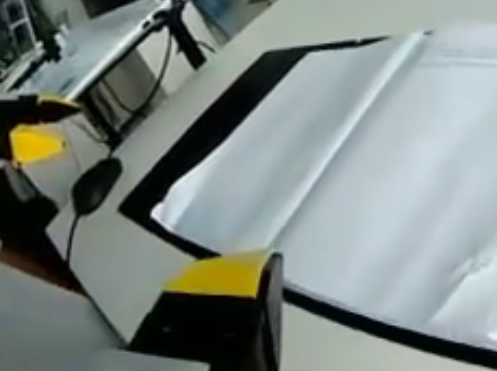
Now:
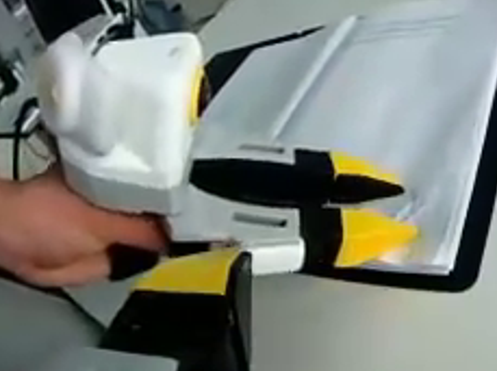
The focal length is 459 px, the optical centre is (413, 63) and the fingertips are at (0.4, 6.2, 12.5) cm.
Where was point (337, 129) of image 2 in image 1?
[398, 163]
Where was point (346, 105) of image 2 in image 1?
[409, 137]
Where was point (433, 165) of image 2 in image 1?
out of view
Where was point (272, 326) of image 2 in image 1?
out of view
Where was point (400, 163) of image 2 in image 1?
[465, 212]
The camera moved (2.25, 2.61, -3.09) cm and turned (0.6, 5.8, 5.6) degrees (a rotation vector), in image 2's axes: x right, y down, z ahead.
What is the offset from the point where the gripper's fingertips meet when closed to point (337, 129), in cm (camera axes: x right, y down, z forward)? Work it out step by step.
Same point in image 1: (398, 163)
Lens distortion: small
Corrected for the turn = (398, 163) rotated by (-0.6, -5.8, -5.6) degrees = (361, 172)
Shift in y = 172 - 129 = 43 px
Pixels from centre = 172 - 63 = 109 px
Depth = (focal length * move down - pixels from centre * move ahead) / shift = (459 * 2.61 - 109 * (-3.09)) / 43 = (1197.99 - (-336.81)) / 43 = 1534.8 / 43 = 35.7 cm
Right of the camera ~ -6.1 cm
Down from the camera ~ 5.2 cm
From the fingertips = (right, down, depth) - fingertips = (-6.1, 5.2, 35.7) - (0.4, 6.2, 12.5) = (-6.5, -1.0, 23.2) cm
Between the fingers? no
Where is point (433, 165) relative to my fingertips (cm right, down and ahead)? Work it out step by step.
Same point in image 1: out of view, so can't triangulate
Estimated depth ~ 27.9 cm
Right of the camera ~ 1.2 cm
Down from the camera ~ 6.4 cm
From the fingertips = (right, down, depth) - fingertips = (1.2, 6.4, 27.9) - (0.4, 6.2, 12.5) = (0.8, 0.2, 15.4) cm
Between the fingers? no
